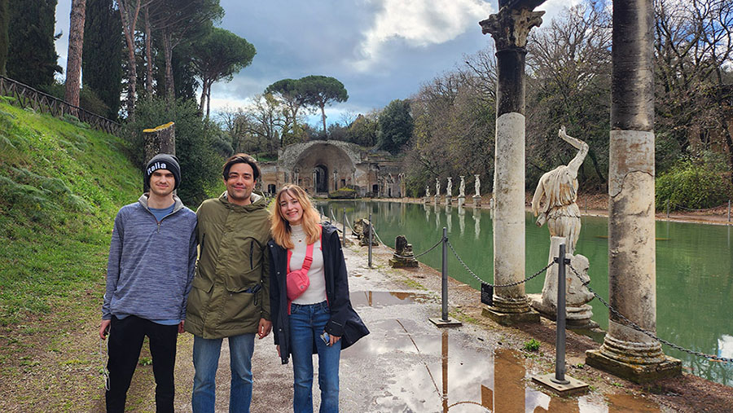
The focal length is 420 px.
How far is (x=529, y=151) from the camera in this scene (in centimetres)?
2550

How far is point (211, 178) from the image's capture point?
17688 millimetres

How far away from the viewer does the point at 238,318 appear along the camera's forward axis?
90.5 inches

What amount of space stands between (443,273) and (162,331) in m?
3.31

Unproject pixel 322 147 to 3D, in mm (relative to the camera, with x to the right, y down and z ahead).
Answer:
(-5204, -6971, 49812)

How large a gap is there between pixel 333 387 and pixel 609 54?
1027 inches

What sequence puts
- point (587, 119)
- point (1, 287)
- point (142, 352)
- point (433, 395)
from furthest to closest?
point (587, 119) > point (1, 287) > point (142, 352) > point (433, 395)

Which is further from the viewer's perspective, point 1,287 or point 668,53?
point 668,53

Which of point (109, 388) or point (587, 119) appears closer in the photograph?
point (109, 388)

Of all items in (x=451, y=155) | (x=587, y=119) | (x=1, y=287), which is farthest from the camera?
(x=451, y=155)

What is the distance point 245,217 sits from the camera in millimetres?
2428

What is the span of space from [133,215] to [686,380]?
13.9 feet

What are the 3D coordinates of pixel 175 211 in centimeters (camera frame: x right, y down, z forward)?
(-106, 3, 235)

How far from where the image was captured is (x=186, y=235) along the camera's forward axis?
2.35 m

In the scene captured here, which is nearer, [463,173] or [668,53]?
[668,53]

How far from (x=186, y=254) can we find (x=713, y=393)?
3.89 meters

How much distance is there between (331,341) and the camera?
2.33 metres

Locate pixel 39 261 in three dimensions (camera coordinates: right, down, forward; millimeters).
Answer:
(-4552, 771, 5914)

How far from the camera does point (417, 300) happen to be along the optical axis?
20.1ft

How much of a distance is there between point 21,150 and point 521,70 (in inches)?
386

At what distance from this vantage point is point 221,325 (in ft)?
7.41

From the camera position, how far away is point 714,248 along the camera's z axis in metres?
10.6

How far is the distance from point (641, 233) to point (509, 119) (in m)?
2.13
